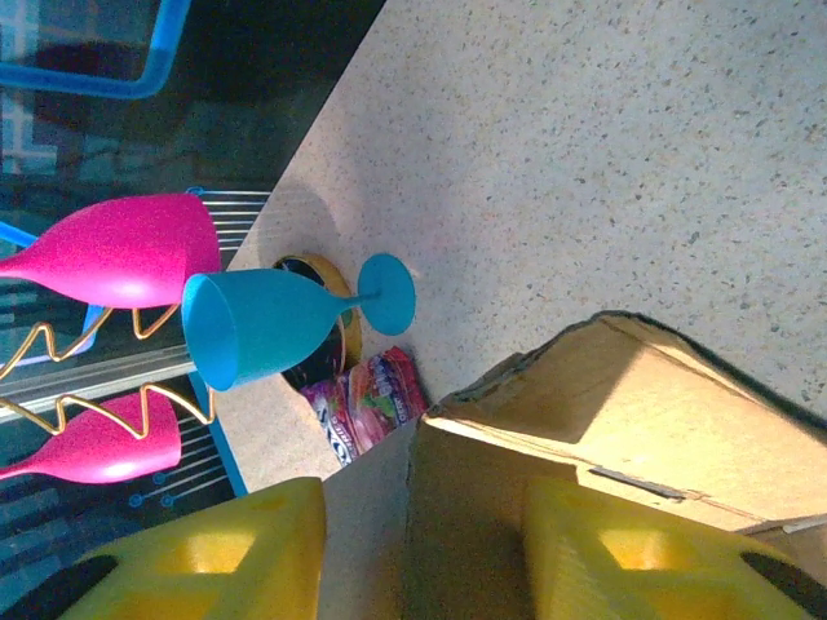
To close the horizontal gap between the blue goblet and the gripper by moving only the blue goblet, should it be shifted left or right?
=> Right
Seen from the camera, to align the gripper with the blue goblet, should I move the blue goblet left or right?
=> Right
